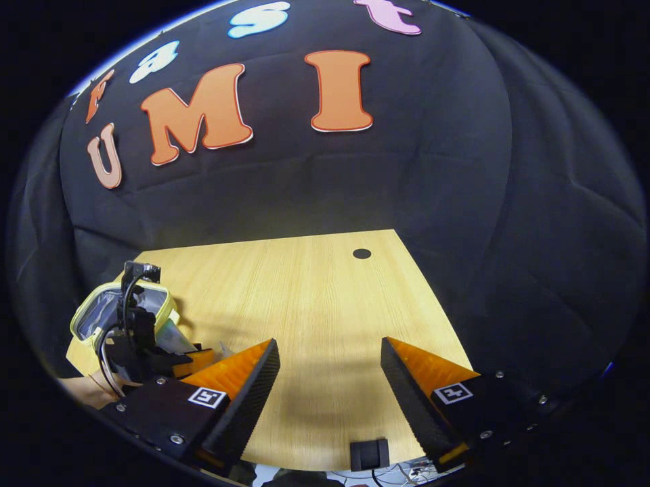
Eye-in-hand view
[INFO] the surface at (276, 283) vs the surface at (320, 366) farther: surface at (276, 283)
[INFO] the surface at (486, 220) vs the surface at (337, 320) farther: surface at (486, 220)
[INFO] the surface at (319, 225) vs the surface at (269, 136) farther: surface at (319, 225)
